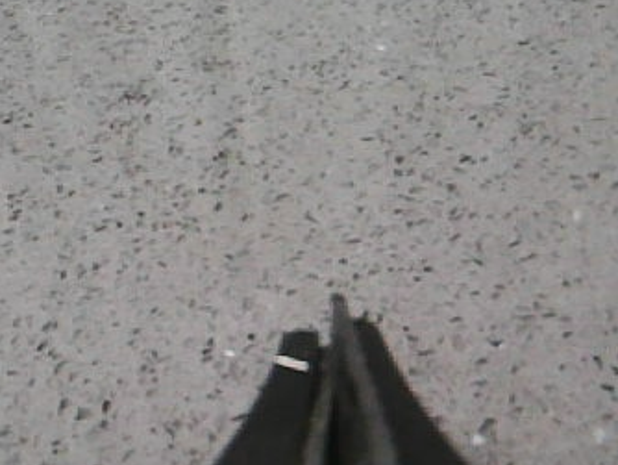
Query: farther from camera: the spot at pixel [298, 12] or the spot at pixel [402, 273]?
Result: That's the spot at pixel [298, 12].
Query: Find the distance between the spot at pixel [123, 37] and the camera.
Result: 10.0 inches or so.
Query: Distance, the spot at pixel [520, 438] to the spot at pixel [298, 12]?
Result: I'd say 5.8 inches.
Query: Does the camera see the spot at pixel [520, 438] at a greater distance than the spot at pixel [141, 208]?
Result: Nope.
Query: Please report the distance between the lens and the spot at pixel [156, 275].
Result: 7.3 inches.
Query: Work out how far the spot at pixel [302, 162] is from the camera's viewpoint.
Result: 8.2 inches, roughly.
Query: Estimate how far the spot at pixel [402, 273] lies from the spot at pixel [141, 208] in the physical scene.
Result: Somewhere around 2.4 inches.
